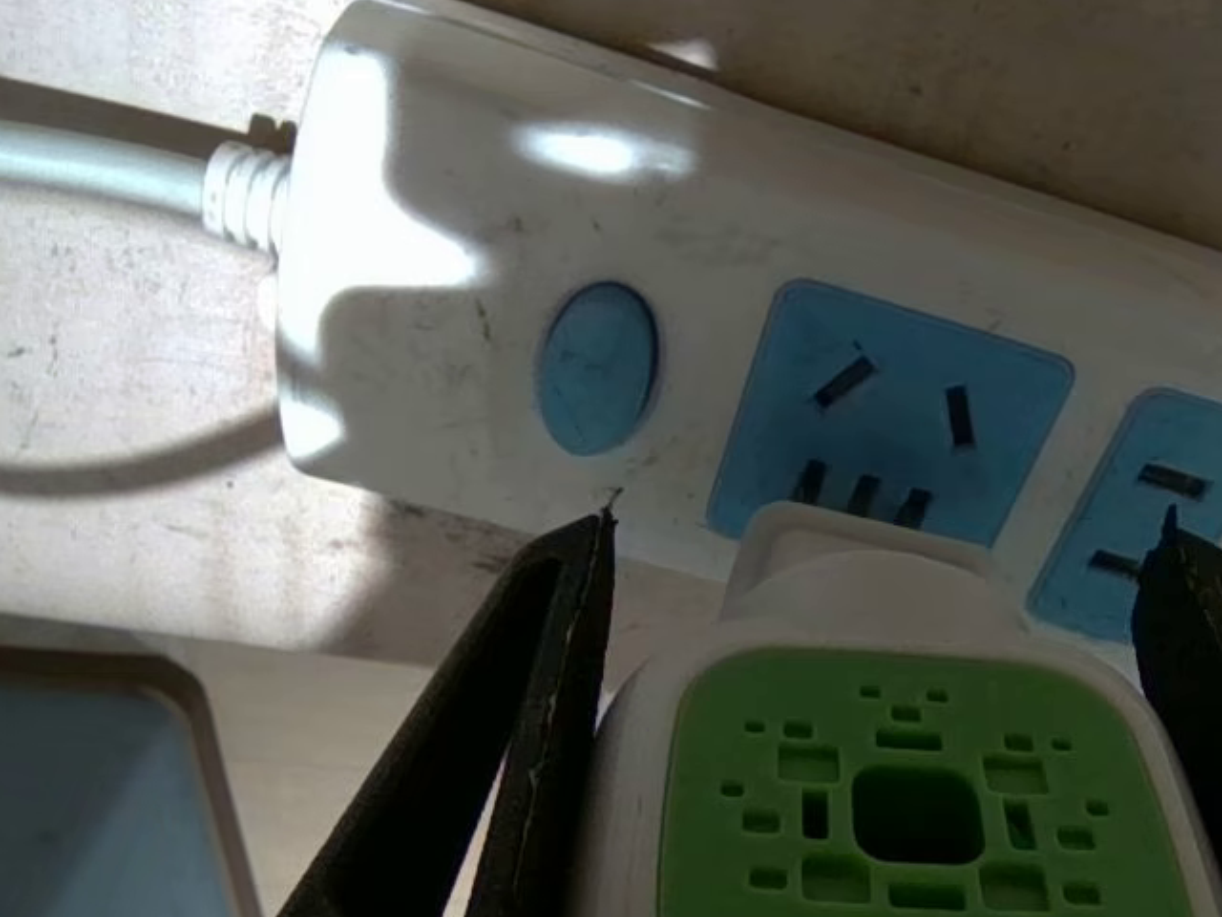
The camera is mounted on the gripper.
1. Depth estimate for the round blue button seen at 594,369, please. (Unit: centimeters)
15.0 cm.
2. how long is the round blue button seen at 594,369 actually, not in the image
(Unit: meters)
0.021 m.
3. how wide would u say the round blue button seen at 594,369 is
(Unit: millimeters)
15 mm.
